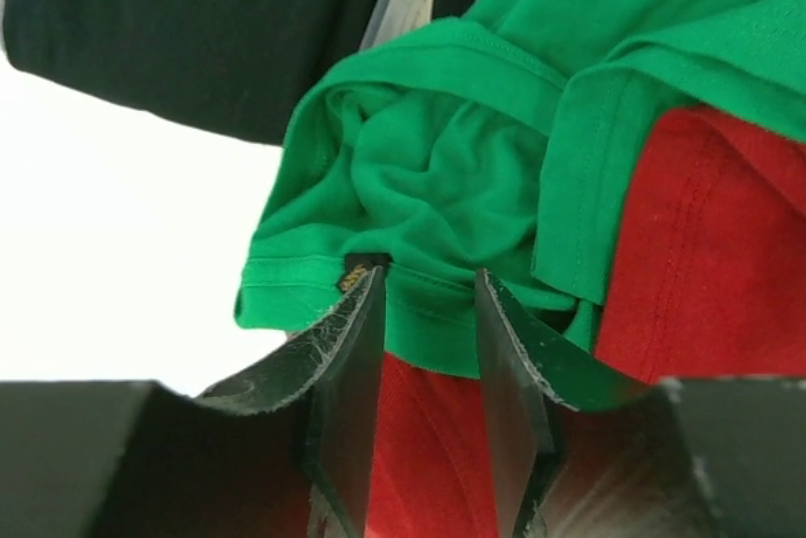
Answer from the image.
The green cloth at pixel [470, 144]: still ahead of the fingertips after they advance 32 millimeters in the direction they face? Return a boolean.

True

Is the gripper currently to the right of the green cloth, so that it must move left? Return a boolean.

False

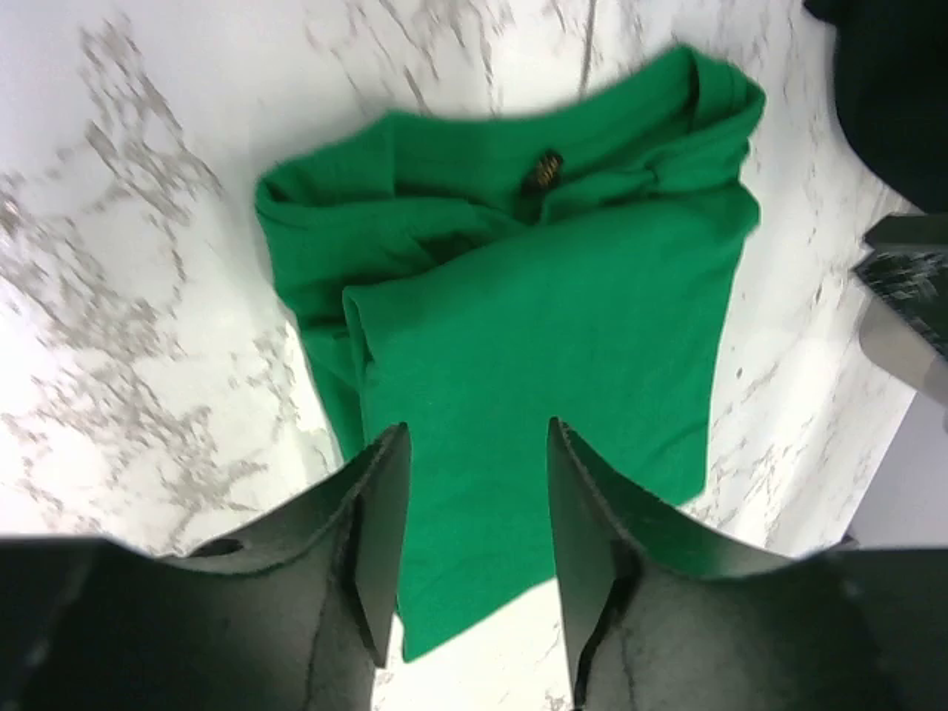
The green t-shirt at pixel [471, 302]: still ahead of the fingertips after they advance 36 millimeters in the direction they face? Return a boolean.

True

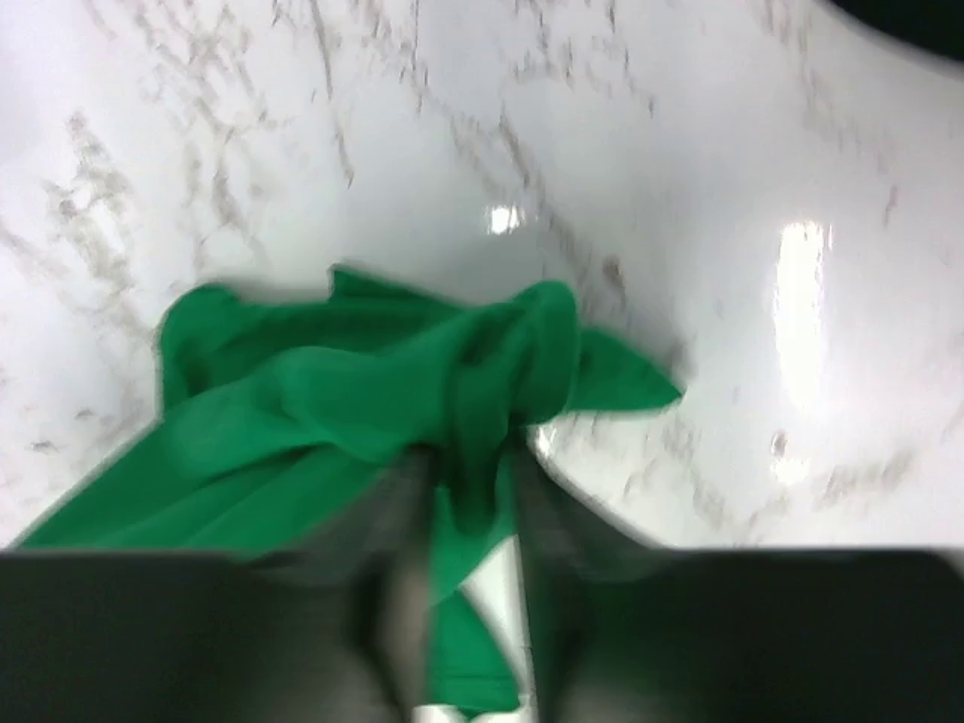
The green cloth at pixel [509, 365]: still ahead of the fingertips after they advance 7 millimeters in the direction they face? Return a boolean.

True

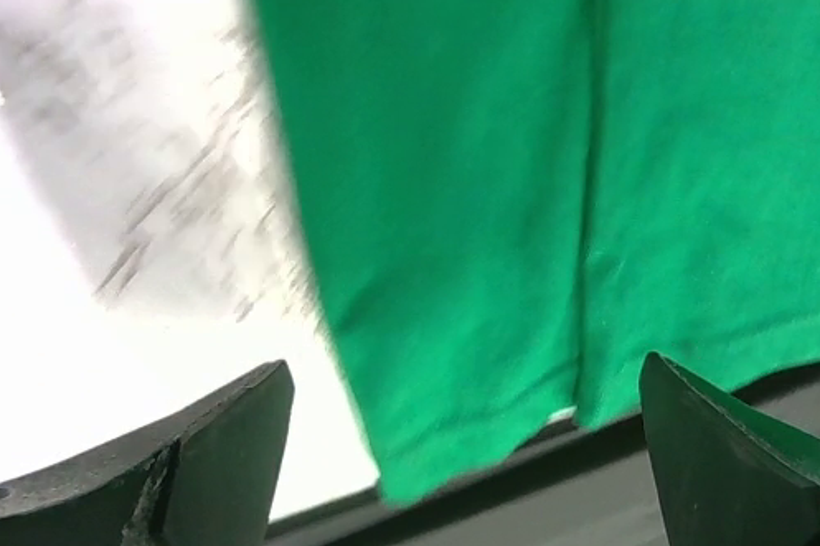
The green t-shirt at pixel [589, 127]: still ahead of the fingertips after they advance 20 millimeters in the direction they face? Return a boolean.

True

